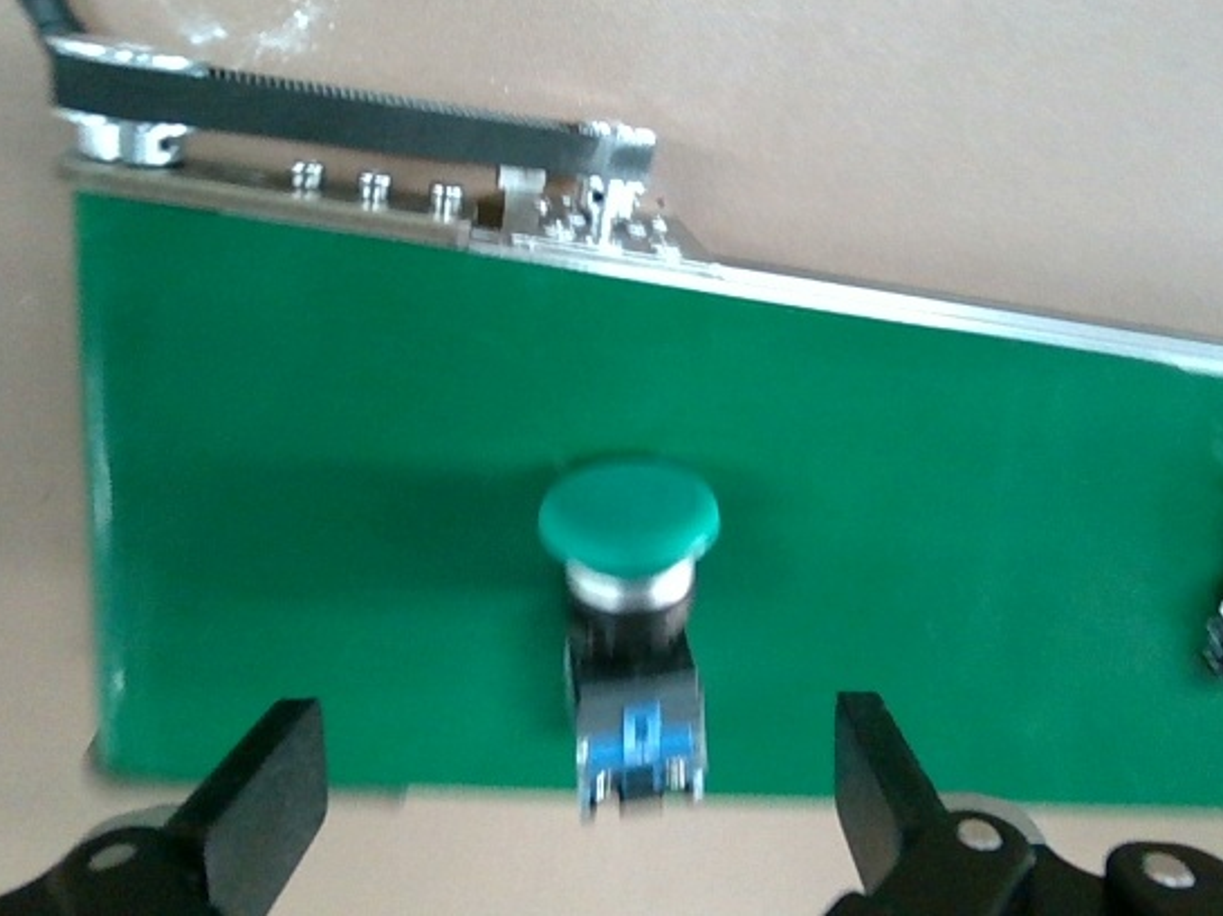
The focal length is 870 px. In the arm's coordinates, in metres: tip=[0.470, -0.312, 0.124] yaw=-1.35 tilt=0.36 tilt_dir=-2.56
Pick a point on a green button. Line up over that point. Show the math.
Green button: pixel (624, 517)
Where the gripper would land: (571, 582)
Gap right in the picture ≈ 0.013 m
Gap up in the picture ≈ 0.017 m
Picture right, in the arm's axes = (cos(yaw), sin(yaw)) = (cos(-1.35), sin(-1.35)) = (0.219, -0.976)
Picture up, in the arm's axes = (-sin(yaw), cos(yaw)) = (0.976, 0.219)
Move = gap right × picture right + gap up × picture up = 0.013 × (0.219, -0.976) + 0.017 × (0.976, 0.219) = (0.019, -0.009) m
Target = tip + move = (0.470, -0.312) + (0.019, -0.009) = (0.489, -0.321) m
Distance to move = √(0.019² + (-0.009)²) = 0.021 m
Lined up already (within 0.02 m)? 0.021 ≥ 0.02, so no
